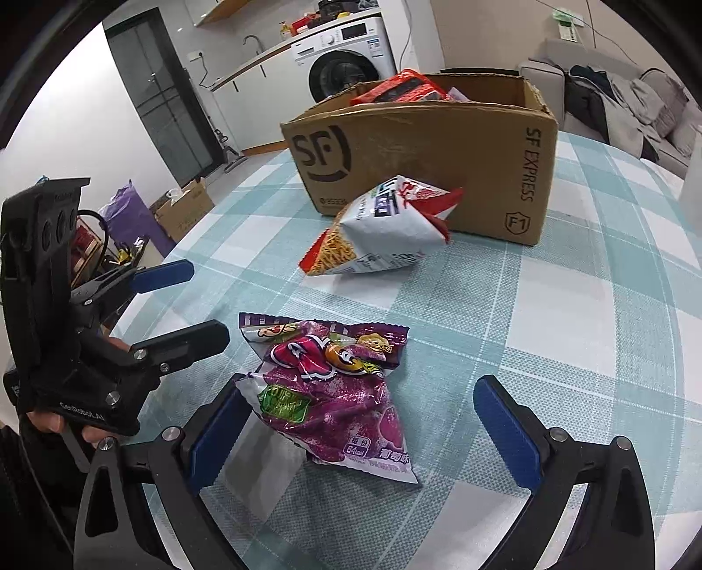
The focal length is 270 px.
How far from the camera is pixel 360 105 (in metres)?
0.132

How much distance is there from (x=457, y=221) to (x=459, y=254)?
0.98 inches

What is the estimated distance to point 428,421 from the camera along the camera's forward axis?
0.373 feet

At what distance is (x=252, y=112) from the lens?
167.6cm

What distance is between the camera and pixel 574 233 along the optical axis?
158 mm

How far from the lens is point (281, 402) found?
0.087 metres

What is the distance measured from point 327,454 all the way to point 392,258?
108 mm

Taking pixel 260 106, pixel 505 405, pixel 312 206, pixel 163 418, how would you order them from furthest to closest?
pixel 260 106
pixel 312 206
pixel 163 418
pixel 505 405

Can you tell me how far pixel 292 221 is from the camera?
244mm

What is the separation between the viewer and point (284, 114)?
160.0 centimetres

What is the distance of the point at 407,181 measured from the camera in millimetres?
148

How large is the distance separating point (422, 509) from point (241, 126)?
268.0 centimetres

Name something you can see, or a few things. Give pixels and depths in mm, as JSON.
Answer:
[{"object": "purple snack bag", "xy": [333, 386], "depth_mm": 95}, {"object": "brown SF cardboard box", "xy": [438, 148], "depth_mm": 134}]

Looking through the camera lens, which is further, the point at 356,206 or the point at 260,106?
the point at 260,106

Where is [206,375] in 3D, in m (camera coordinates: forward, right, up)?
(0.145, -0.099, -0.046)

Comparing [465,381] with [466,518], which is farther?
[465,381]

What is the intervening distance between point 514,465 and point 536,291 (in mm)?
110

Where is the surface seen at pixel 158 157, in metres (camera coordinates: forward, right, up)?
(1.079, -1.234, 0.876)
